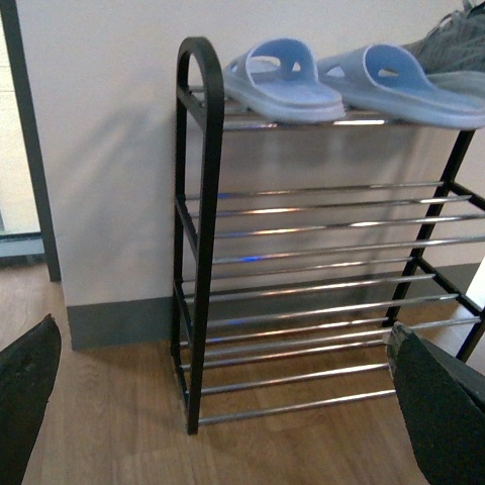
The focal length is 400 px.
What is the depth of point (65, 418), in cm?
66.3
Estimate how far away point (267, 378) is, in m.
0.714
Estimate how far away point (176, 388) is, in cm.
71.2
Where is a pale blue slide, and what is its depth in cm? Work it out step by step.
Pixel: (282, 80)
Opposite edges: (252, 48), (302, 123)
Span in the image = √((302 − 252)² + (123 − 48)²) = 90 px
Physical span ≈ 9.3 cm
Depth = focal length × physical span ÷ span in the image = 400 × 9.3 ÷ 90 = 41.3 cm
